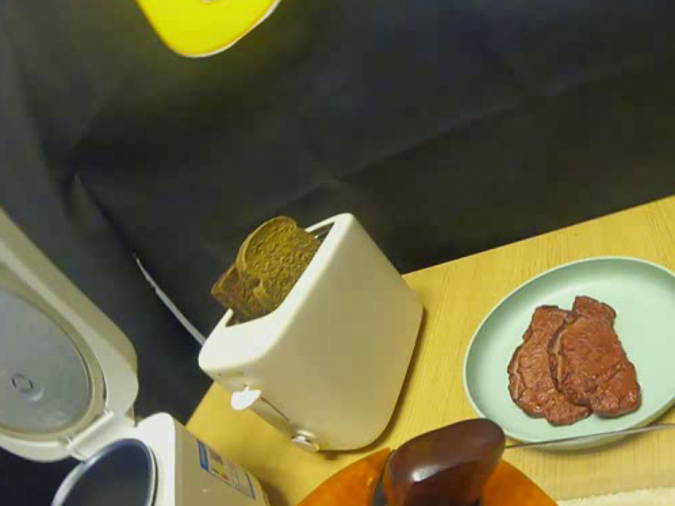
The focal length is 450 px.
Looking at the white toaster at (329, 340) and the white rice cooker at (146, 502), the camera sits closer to the white rice cooker.
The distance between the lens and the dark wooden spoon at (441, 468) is 87 mm.
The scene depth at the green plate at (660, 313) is 274 mm.
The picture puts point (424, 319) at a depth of 487 mm.
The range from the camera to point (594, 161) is 383 mm.
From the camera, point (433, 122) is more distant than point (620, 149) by 86 mm.
